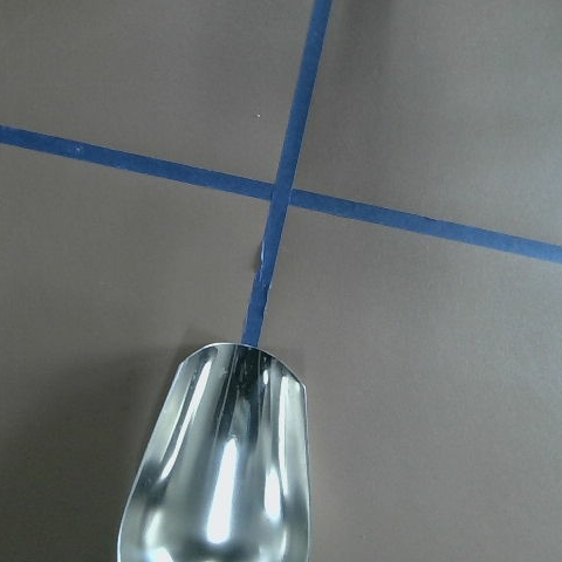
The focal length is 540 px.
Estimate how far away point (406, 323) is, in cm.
31.5
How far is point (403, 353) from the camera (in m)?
0.32
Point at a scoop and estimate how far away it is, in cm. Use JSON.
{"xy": [220, 494], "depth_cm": 28.5}
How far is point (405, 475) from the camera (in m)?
0.32
